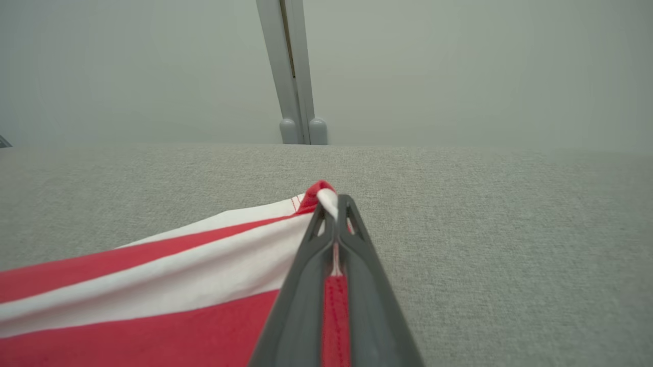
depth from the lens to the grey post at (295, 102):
54.2cm.
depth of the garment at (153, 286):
13.6cm.
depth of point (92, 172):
26.6cm.
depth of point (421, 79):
47.5cm.
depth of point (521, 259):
16.3cm.
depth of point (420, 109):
51.6cm.
